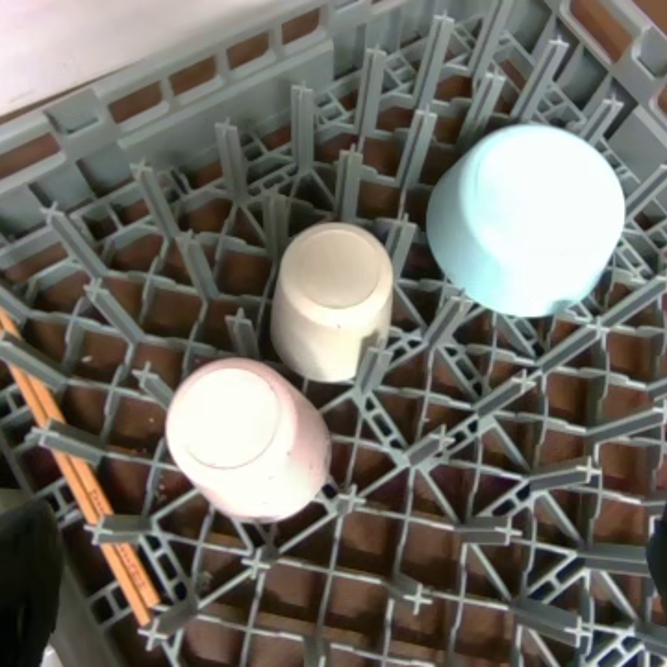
In reality, the white cup located at x=247, y=428 is 2.3 inches wide.
Of the two, the light-blue bowl located at x=527, y=201 and the white cup located at x=247, y=428, the farther is the light-blue bowl.
The estimated width of the light-blue bowl located at x=527, y=201 is 4.4 inches.
